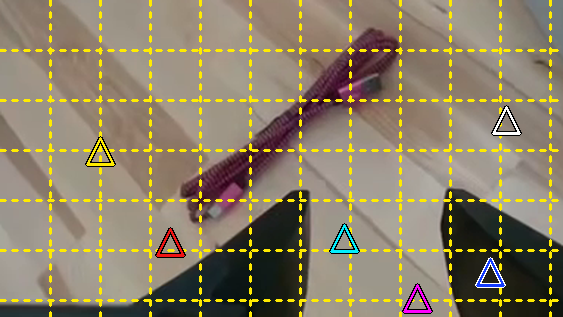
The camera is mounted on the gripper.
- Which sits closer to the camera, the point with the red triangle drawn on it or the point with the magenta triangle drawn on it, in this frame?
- The point with the magenta triangle drawn on it is nearer.
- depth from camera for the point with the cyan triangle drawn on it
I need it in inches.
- It's roughly 11.3 inches from the lens.
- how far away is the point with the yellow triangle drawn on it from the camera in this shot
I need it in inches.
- It's about 13.8 inches away.
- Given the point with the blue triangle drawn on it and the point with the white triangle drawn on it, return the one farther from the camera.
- The point with the white triangle drawn on it is deeper.
